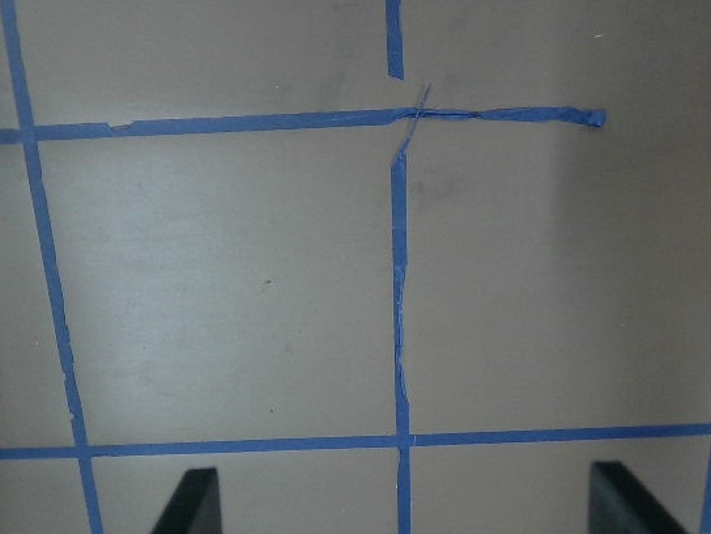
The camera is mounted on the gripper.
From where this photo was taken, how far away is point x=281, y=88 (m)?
0.388

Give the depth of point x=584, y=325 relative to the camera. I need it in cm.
43.5

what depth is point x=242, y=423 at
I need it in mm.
460

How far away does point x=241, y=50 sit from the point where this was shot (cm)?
38.1

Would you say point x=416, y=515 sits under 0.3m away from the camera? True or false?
False.

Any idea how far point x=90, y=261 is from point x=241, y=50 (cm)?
17.8

